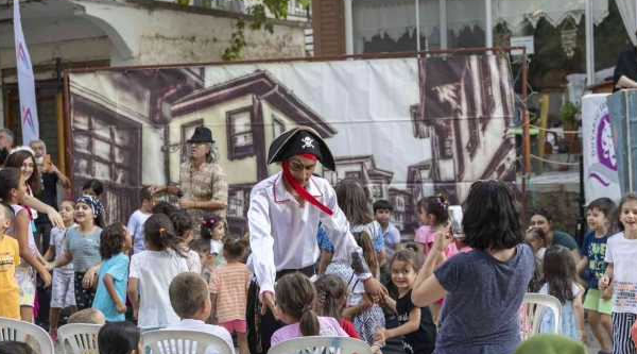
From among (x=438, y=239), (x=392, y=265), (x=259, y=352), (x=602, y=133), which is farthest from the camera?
(x=602, y=133)

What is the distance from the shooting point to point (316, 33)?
14.9 metres

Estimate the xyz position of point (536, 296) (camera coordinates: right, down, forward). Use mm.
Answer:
(1329, 724, 6155)

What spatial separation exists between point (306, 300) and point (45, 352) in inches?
67.2

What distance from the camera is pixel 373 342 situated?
7.20m

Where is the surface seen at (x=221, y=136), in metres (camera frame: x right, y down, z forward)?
(-1.08, -0.45, 11.24)

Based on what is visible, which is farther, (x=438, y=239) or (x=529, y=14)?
(x=529, y=14)

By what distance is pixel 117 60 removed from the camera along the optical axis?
45.3 feet

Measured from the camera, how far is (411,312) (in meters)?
6.76

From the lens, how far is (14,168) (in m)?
7.98

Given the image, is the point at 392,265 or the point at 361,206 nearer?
the point at 392,265

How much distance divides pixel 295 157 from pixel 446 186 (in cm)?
513

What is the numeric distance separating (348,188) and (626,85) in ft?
11.8

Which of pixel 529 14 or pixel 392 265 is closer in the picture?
pixel 392 265

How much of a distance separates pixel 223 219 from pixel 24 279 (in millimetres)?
2155

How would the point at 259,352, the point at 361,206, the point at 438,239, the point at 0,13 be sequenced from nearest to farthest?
the point at 438,239 < the point at 259,352 < the point at 361,206 < the point at 0,13

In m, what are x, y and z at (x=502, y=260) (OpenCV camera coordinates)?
(0.85, 0.39, 4.65)

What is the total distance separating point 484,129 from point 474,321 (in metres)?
6.09

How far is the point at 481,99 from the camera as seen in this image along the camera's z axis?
10547 millimetres

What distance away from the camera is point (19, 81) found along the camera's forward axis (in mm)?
11378

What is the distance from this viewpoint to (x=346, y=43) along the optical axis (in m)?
14.9

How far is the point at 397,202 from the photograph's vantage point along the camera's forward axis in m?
10.8

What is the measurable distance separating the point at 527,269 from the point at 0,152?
7.27 metres
